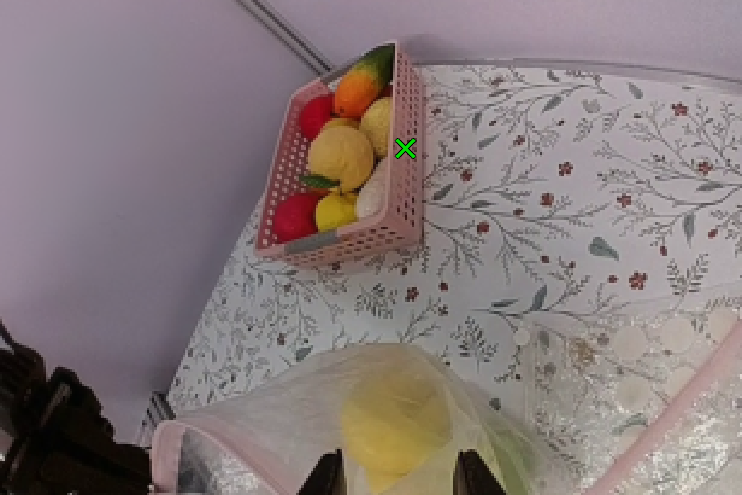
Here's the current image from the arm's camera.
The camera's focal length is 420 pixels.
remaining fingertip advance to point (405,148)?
42.1 cm
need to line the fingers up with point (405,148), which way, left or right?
right
